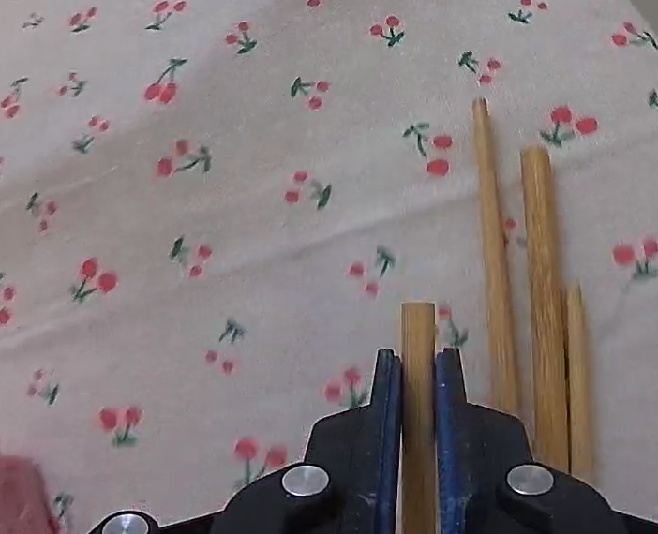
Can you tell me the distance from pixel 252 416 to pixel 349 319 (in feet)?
0.119

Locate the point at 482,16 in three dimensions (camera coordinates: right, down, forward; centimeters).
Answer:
(4.9, -8.3, 17.3)

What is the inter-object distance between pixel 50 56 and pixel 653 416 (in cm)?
23.8

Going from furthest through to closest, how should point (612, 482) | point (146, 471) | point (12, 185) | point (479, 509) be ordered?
point (12, 185), point (146, 471), point (612, 482), point (479, 509)

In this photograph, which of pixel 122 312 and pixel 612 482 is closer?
pixel 612 482

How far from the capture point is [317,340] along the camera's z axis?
15.1cm

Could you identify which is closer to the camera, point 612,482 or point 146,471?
point 612,482

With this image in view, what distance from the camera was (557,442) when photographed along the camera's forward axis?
126mm

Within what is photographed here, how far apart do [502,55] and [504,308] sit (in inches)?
3.24

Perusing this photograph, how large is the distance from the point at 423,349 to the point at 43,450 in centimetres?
12.1

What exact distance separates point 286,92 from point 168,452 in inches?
4.38

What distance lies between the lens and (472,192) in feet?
0.505

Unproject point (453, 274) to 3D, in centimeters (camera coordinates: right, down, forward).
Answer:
(3.2, 0.2, 14.8)

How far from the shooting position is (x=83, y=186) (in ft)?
0.579

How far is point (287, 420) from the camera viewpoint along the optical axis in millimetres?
146

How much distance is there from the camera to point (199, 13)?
7.28 inches

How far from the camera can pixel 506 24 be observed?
6.69 inches

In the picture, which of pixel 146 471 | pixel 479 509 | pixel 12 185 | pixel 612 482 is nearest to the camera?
pixel 479 509

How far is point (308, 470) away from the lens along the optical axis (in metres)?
0.083

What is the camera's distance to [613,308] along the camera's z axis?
0.446ft

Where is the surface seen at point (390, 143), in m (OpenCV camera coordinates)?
(0.017, -0.035, 0.164)

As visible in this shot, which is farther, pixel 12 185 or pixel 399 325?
pixel 12 185

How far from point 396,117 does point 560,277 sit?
0.219 ft
